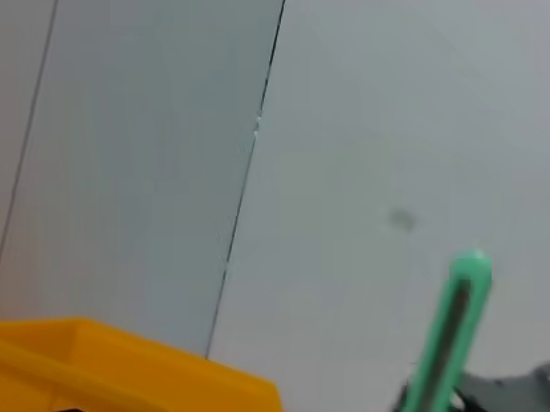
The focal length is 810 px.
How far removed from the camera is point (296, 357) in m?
0.965

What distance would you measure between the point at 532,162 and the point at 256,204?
319mm

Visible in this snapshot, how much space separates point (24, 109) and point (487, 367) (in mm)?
567

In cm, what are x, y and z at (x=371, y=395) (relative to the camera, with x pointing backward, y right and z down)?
(-93.5, 10.9, 21.5)

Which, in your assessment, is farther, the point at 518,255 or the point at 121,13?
the point at 518,255

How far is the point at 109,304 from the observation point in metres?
0.779

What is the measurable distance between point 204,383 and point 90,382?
0.429 feet

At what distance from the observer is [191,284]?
927 mm

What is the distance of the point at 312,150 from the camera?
978mm

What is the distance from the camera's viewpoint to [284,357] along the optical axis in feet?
3.183

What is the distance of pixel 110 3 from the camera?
0.685 meters

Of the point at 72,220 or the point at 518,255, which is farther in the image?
the point at 518,255

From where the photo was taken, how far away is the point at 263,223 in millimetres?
991

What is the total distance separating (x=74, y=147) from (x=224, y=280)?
36.8 centimetres

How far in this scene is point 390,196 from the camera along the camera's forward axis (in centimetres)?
94.4

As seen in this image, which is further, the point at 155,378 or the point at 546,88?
the point at 546,88

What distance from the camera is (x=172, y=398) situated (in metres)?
0.615

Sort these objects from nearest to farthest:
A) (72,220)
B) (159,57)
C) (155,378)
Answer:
(155,378)
(72,220)
(159,57)

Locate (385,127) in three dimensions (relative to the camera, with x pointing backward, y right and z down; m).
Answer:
(-0.952, 0.129, -0.092)

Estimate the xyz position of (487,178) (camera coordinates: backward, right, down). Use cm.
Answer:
(-91.4, 23.4, -3.1)

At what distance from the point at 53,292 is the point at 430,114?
47.8 centimetres

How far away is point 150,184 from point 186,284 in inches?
6.40

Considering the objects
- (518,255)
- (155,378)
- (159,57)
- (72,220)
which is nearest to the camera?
(155,378)
